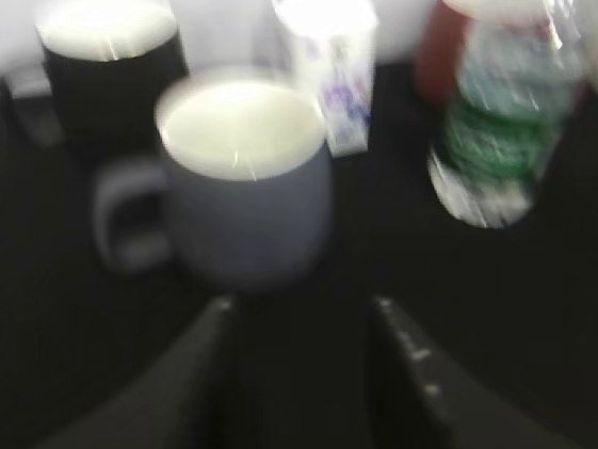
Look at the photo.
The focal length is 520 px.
How much distance separates the camera from the cup at pixel 248,192? 0.225 metres
checking depth order, the spot at pixel 559,181 or the spot at pixel 135,348 nearer the camera? the spot at pixel 135,348
Please give distance of the spot at pixel 113,80 from the cup at pixel 248,192. 0.126 metres
